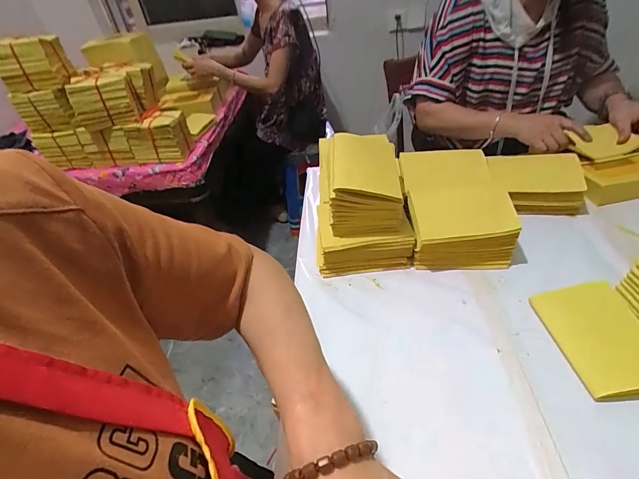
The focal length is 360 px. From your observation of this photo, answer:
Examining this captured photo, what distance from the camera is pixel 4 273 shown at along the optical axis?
0.533 feet

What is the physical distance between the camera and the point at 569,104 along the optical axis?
3.490 feet

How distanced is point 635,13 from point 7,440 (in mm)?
1450

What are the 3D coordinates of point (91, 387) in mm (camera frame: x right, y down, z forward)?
(-108, 70, 171)

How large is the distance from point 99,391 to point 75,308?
0.043 metres

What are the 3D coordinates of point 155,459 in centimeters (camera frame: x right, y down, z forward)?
(-8.1, 10.9, 17.9)

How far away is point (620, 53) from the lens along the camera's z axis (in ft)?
3.512

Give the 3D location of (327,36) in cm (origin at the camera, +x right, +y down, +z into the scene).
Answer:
(4.2, -112.3, 200.1)

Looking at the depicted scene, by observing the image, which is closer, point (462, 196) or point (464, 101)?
point (462, 196)

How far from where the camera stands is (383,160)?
2.210 ft

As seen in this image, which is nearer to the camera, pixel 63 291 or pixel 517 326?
pixel 63 291

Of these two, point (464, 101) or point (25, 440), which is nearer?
point (25, 440)

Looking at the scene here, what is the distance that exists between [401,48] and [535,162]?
5.642 ft

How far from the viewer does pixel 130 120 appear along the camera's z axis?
1169 mm

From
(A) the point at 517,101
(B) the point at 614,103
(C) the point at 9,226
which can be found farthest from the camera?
(A) the point at 517,101

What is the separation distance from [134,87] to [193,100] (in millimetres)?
413

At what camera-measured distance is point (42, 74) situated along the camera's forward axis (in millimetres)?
1125

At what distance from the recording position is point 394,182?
70.3 centimetres

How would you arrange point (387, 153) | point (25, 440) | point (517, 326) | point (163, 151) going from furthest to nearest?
1. point (163, 151)
2. point (387, 153)
3. point (517, 326)
4. point (25, 440)

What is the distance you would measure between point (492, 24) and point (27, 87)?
4.512 ft

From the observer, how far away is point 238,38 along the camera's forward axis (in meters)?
1.899

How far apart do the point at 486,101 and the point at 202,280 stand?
0.972m

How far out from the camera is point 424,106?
0.940 m
